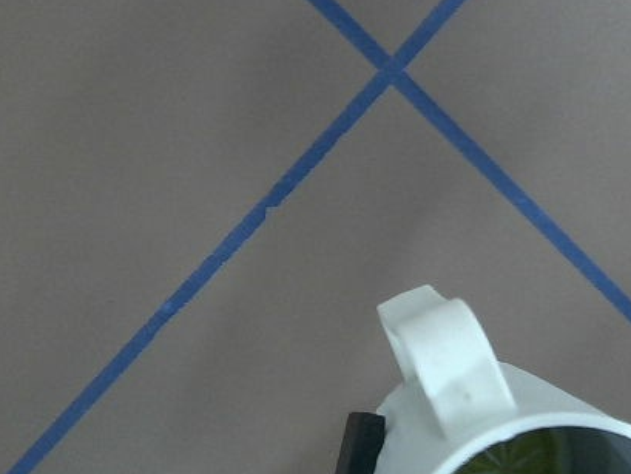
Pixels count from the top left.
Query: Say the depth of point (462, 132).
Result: 40.9 cm.
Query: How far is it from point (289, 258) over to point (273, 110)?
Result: 8.4 cm.
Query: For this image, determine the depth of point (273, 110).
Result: 40.1 cm.
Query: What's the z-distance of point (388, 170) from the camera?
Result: 41.1 cm.
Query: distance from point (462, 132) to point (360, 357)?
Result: 14.7 cm.
